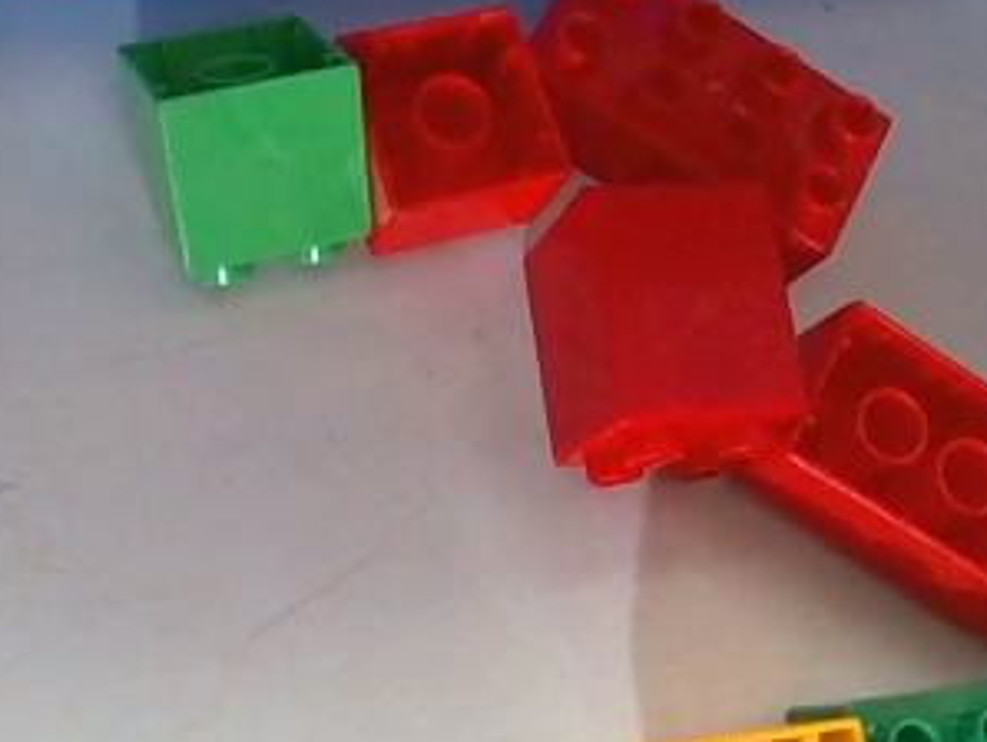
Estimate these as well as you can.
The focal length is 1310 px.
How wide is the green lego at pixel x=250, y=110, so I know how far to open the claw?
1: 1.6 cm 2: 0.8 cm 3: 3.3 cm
3
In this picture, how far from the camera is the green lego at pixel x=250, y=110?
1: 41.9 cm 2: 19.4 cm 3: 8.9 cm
2
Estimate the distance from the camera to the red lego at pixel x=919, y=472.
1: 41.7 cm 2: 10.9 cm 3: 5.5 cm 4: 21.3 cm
4
